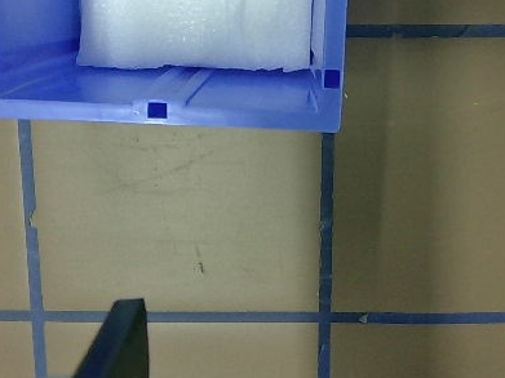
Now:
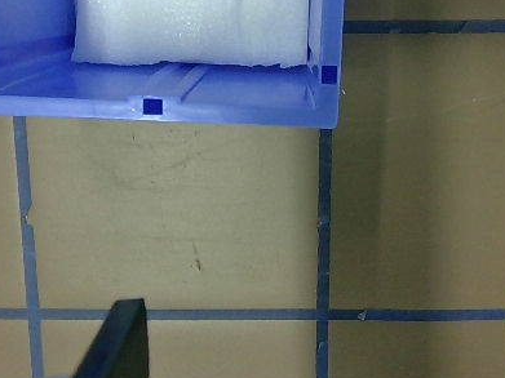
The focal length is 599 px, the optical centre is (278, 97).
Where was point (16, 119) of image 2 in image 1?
[21, 122]
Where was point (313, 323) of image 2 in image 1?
[315, 325]
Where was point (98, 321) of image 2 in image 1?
[100, 323]
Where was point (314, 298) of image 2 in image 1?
[316, 301]
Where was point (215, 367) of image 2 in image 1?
[217, 369]
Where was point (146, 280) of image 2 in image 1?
[148, 282]
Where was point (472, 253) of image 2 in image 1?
[473, 256]
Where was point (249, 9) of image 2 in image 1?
[253, 14]
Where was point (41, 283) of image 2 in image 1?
[45, 285]
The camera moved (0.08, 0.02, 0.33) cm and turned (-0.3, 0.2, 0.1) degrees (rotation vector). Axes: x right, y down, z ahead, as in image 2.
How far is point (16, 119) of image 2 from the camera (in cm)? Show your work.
Same point in image 1: (21, 122)
Lens distortion: small
Without the rotation = (21, 122) rotated by (0.3, -0.2, -0.1) degrees = (19, 119)
Disparity in x = 19 − 16 = 3 px, too small to triangulate
Depth by eye ≈ 46.9 cm
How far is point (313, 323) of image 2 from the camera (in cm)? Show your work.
Same point in image 1: (315, 325)
Lens distortion: small
Without the rotation = (315, 325) rotated by (0.3, -0.2, -0.1) degrees = (313, 321)
Disparity in y = 321 − 323 = -2 px, too small to triangulate
Depth by eye ≈ 49.8 cm
